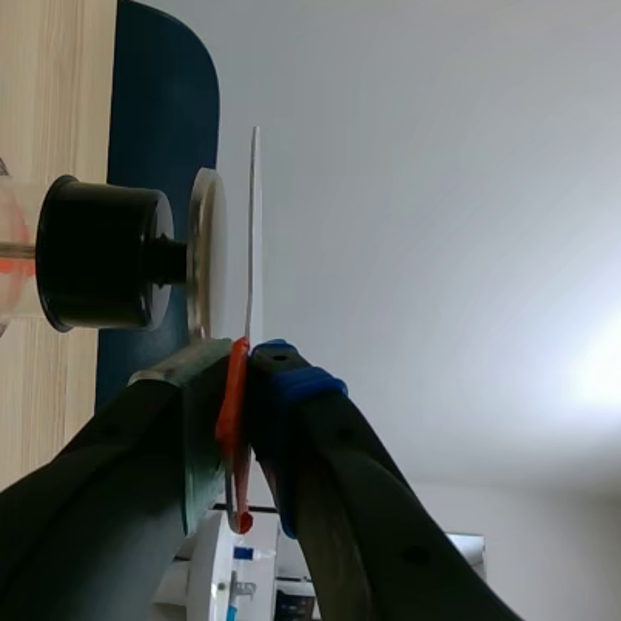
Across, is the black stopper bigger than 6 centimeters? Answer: no
